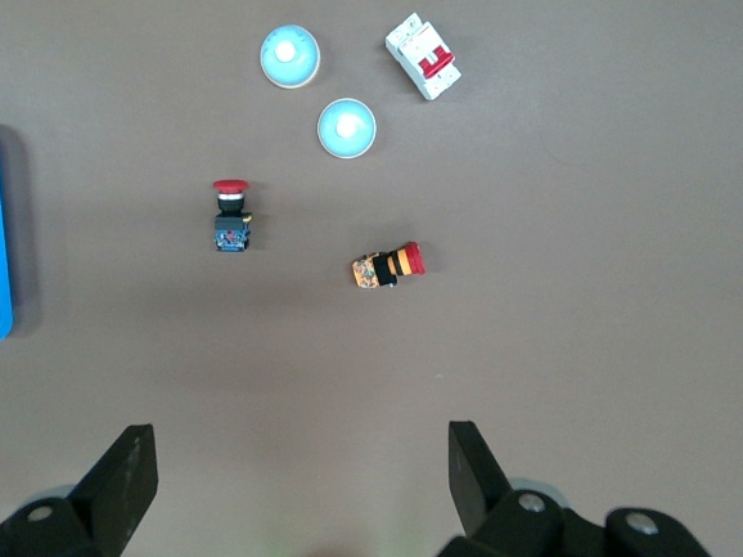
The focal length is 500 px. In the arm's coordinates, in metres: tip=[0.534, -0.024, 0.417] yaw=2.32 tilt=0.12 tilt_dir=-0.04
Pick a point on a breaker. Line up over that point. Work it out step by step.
Breaker: pixel (423, 58)
Where the gripper would land: (353, 228)
Error right in the image: about 0.070 m
Error up in the image: about 0.174 m
Image right, in the arm's axes = (cos(yaw), sin(yaw)) = (cos(2.32), sin(2.32)) = (-0.681, 0.732)
Image up, in the arm's axes = (-sin(yaw), cos(yaw)) = (-0.732, -0.681)
Move = error right * image right + error up * image up = 0.070 * (-0.681, 0.732) + 0.174 * (-0.732, -0.681) = (-0.175, -0.067) m
Target = tip + move = (0.534, -0.024) + (-0.175, -0.067) = (0.359, -0.091) m
Distance to move = sqrt((-0.175)^2 + (-0.067)^2) = 0.187 m
Lined up before moving (within 0.02 m)? 0.187 >= 0.02, so no
